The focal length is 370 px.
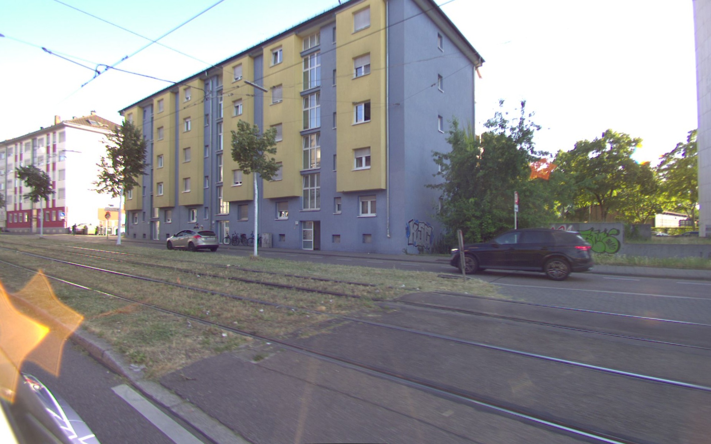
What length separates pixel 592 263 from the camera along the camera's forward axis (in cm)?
1131

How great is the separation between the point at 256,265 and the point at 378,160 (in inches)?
419

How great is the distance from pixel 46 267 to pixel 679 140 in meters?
53.9

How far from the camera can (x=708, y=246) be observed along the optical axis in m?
18.1

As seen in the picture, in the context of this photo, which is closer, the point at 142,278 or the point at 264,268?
the point at 142,278

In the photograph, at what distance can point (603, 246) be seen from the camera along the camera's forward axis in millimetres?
11217

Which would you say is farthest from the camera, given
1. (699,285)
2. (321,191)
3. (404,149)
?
(321,191)

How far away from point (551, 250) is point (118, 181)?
25403 mm

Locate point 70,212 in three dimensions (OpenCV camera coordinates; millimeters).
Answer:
(-41400, -1125, 54781)

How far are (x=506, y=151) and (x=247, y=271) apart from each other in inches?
560

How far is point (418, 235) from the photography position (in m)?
22.3

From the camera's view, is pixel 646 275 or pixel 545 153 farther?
pixel 545 153

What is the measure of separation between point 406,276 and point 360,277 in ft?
4.67

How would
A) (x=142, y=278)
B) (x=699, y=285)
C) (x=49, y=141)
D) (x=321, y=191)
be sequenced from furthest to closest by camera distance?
(x=49, y=141) → (x=321, y=191) → (x=699, y=285) → (x=142, y=278)

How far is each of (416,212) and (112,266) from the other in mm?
15463

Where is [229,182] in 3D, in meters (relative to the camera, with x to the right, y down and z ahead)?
(-9.86, -3.04, 30.35)

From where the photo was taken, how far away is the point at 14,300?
736cm

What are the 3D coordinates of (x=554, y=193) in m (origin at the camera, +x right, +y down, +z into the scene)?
(10.63, -1.37, 19.26)

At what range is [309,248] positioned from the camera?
2593cm

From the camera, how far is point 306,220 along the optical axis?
84.8ft

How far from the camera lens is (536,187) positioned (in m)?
18.1

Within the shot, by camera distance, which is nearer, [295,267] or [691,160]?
[295,267]

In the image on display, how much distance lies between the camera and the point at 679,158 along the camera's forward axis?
39.0m
